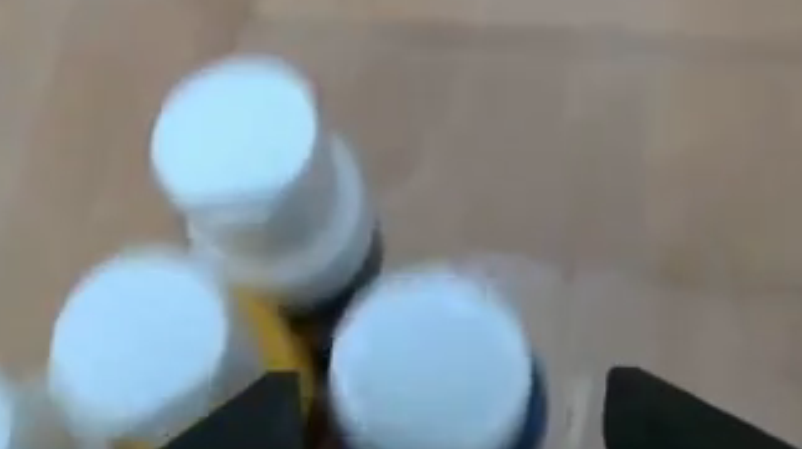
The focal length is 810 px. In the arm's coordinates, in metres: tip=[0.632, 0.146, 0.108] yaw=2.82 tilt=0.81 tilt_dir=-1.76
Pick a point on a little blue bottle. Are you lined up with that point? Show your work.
Little blue bottle: pixel (433, 385)
Spot straight below the gripper: (448, 397)
Error right in the image ≈ -0.002 m
Error up in the image ≈ -0.002 m
Image right, in the arm's axes = (cos(yaw), sin(yaw)) = (cos(2.82), sin(2.82)) = (-0.949, 0.316)
Image up, in the arm's axes = (-sin(yaw), cos(yaw)) = (-0.316, -0.949)
Move = error right * image right + error up * image up = -0.002 * (-0.949, 0.316) + (-0.002) * (-0.316, -0.949) = (0.003, 0.001) m
New position = tip + move = (0.632, 0.146) + (0.003, 0.001) = (0.635, 0.147) m
Length of the move = sqrt(0.003^2 + 0.001^2) = 0.003 m
Lined up (within 0.02 m)? 0.003 < 0.02, so yes
